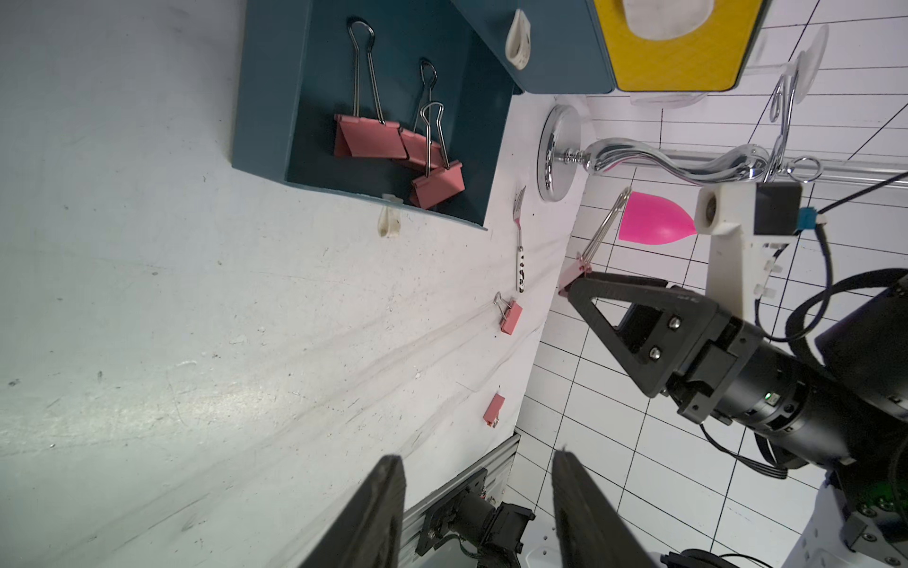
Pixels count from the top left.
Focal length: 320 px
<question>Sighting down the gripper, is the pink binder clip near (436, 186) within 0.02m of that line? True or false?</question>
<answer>false</answer>
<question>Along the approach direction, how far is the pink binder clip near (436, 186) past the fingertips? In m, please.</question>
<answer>0.231m</answer>
